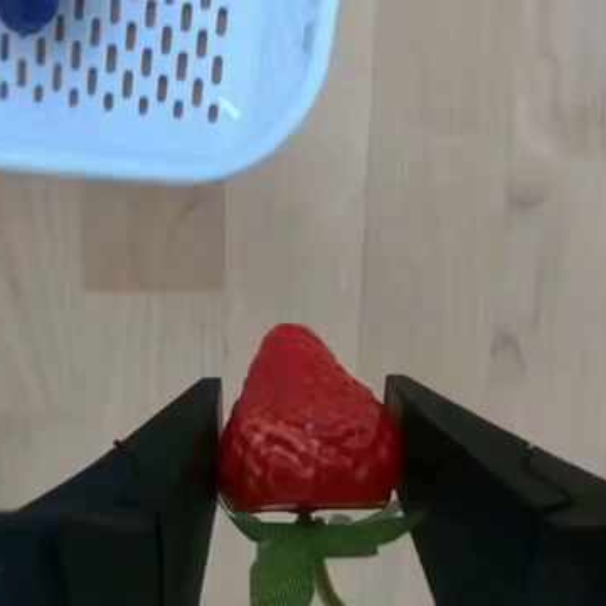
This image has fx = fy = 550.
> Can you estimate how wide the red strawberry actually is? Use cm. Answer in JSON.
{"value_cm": 2.8}
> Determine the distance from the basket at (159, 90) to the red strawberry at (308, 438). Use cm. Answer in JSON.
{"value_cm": 14.0}
